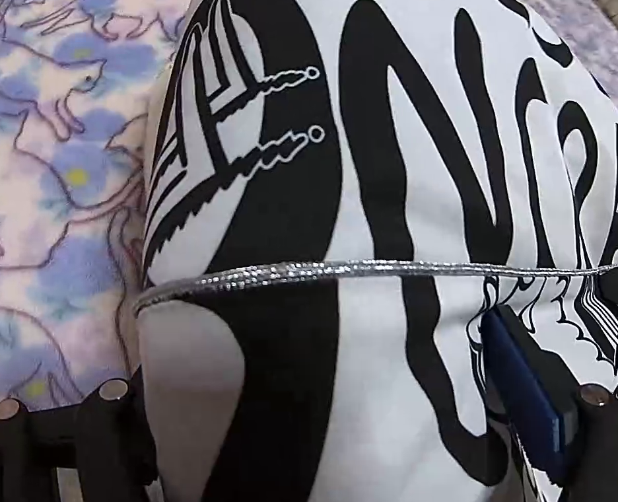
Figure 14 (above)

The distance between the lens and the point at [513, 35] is 0.130 meters.
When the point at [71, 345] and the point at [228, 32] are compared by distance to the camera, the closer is the point at [228, 32].
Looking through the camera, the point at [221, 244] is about 0.066 meters away.
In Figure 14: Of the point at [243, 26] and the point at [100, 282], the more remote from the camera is the point at [100, 282].
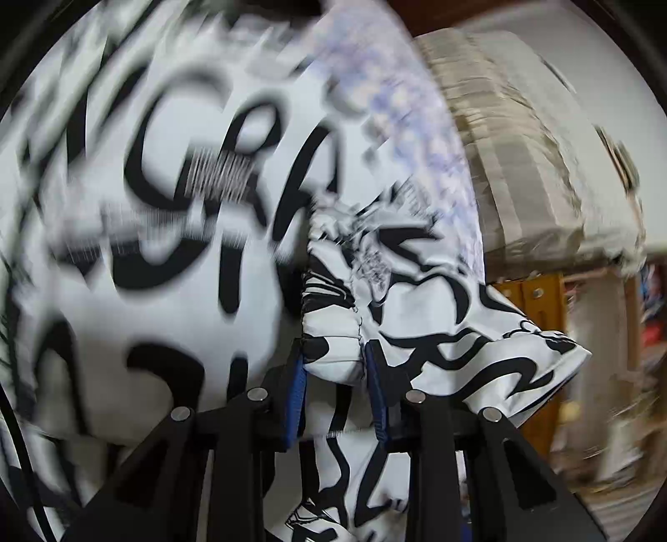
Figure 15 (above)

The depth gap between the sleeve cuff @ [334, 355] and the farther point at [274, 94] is 0.040 meters.
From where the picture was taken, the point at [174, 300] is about 0.098 meters away.
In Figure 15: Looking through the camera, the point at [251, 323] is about 0.121 meters away.
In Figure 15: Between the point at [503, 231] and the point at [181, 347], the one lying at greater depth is the point at [503, 231].
